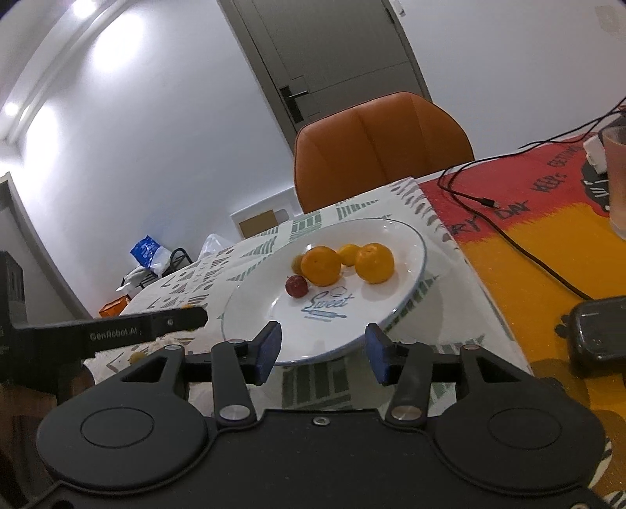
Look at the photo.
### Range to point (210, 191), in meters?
About 1.745 m

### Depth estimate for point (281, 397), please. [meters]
About 0.211 m

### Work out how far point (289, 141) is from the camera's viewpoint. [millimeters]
About 1592 mm

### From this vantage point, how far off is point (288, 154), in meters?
About 1.631 m

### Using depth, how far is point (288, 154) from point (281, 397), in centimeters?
About 160.1 cm

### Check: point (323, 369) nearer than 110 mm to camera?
No

